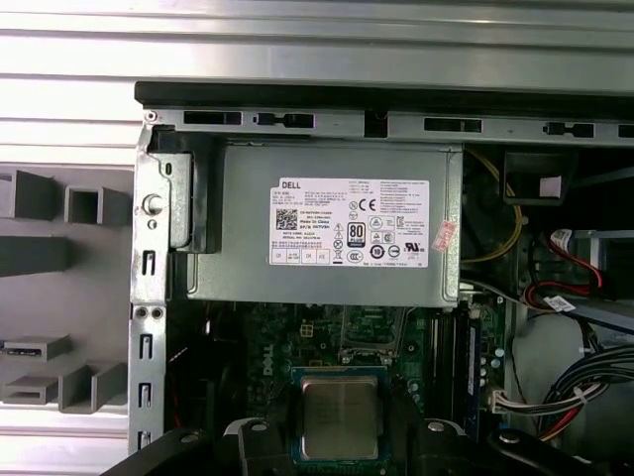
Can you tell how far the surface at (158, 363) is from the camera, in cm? 17.8 cm.
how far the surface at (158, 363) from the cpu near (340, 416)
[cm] 8.7 cm.
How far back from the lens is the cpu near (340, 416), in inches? 5.9 in.
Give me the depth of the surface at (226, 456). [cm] 10.0 cm.
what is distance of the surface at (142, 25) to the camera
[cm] 35.1 cm.
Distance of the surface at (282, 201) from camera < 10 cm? No.
